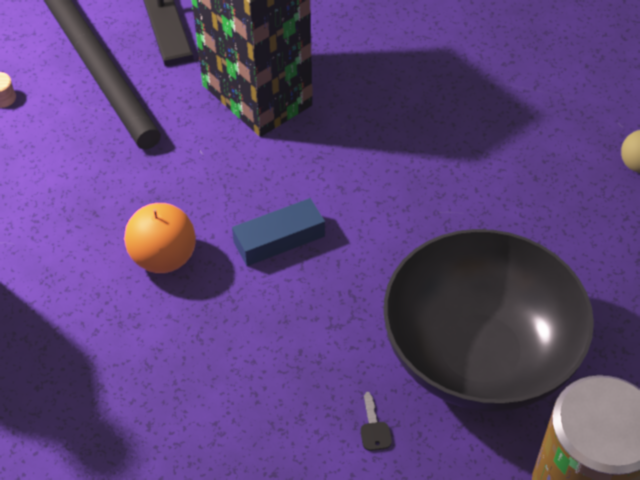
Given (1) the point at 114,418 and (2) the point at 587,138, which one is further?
(2) the point at 587,138

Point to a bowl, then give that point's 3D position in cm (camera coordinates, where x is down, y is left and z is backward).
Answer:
(487, 319), at (6.6, -13.9, -91.9)

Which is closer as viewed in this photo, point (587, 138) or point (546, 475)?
point (546, 475)

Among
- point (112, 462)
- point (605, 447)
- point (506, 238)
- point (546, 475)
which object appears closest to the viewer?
point (605, 447)

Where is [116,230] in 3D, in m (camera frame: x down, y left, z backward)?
(-0.008, 0.181, -0.985)

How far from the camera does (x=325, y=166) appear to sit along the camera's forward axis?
1.029 meters

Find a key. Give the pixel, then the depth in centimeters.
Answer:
(374,429), 85.9 centimeters

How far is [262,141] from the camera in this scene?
104.9 centimetres

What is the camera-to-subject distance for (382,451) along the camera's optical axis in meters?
0.851

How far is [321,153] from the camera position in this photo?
1.039 metres

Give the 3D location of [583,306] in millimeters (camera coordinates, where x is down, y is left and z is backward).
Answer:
(52, -207, -870)

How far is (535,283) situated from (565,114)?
227 mm

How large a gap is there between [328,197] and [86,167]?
0.748 ft

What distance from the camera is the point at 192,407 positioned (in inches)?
34.48

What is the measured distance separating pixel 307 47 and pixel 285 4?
68 millimetres

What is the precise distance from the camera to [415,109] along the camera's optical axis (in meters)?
1.073

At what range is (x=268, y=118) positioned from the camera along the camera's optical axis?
104.1cm

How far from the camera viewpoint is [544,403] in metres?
0.875

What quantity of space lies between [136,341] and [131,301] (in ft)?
0.134
